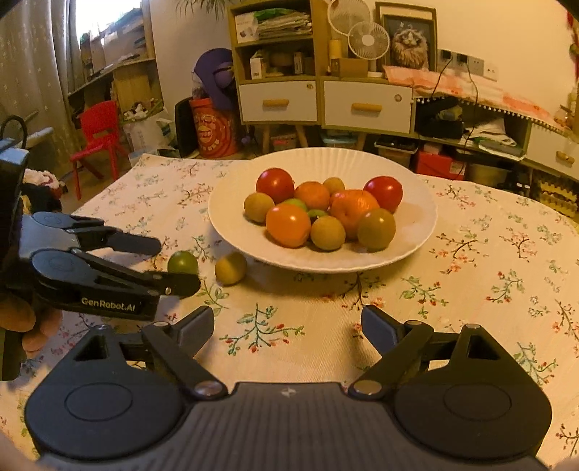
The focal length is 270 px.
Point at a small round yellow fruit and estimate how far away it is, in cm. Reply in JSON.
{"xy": [258, 203], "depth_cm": 22.5}
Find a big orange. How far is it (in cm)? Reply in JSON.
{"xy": [350, 207], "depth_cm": 20.5}
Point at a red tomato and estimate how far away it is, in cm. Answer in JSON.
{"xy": [384, 188], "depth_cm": 22.0}
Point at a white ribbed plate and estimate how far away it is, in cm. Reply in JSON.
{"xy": [415, 216], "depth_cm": 21.4}
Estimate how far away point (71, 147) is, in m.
1.545
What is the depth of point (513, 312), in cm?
14.9
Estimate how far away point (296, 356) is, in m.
0.157
